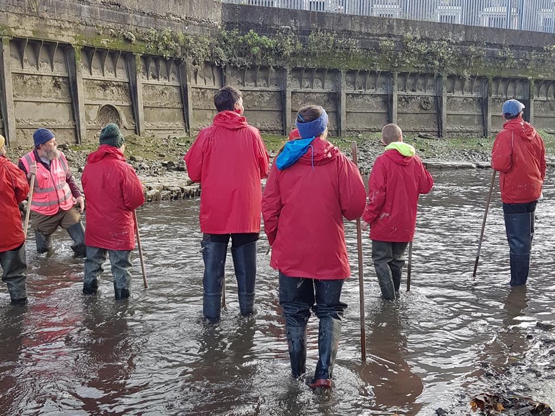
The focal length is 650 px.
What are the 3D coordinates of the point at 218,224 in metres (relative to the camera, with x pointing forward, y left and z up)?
(5.85, 0.54, -0.15)

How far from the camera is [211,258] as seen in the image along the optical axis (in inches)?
237

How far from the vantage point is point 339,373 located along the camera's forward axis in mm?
4946

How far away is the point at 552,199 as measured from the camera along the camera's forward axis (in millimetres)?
16276

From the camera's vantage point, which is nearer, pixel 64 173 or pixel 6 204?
pixel 6 204

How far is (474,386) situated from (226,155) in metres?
2.83

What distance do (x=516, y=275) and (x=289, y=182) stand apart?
408cm

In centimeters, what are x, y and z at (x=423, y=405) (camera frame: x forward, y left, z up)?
(441, -98, -134)

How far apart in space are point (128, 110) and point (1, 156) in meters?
18.1

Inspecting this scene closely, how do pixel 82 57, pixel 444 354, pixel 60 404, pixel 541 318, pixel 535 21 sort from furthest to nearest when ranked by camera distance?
pixel 535 21, pixel 82 57, pixel 541 318, pixel 444 354, pixel 60 404

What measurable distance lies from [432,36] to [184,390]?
111ft

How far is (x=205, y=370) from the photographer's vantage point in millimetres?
4995

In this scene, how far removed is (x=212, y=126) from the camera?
19.6 feet

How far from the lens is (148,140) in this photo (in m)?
23.6

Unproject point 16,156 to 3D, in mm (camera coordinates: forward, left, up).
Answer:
(17975, 7410, 1453)

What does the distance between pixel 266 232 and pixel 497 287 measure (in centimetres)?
383

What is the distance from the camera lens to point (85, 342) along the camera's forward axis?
5.55 m

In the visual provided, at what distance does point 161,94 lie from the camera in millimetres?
25432

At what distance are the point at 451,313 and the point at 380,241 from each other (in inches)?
39.6

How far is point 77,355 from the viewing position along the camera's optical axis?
5.25m

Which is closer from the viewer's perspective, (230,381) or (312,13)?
(230,381)

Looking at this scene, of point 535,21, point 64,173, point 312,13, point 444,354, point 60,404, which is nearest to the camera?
point 60,404

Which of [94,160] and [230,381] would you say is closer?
[230,381]
